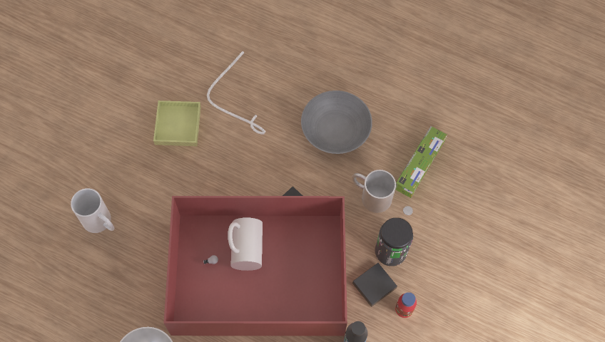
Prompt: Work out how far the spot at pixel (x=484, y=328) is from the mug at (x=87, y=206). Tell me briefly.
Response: Roughly 0.99m in a straight line.

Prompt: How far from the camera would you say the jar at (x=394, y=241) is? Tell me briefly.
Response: Depth: 1.91m.

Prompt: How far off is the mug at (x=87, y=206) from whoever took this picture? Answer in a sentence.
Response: It's about 2.07m away.

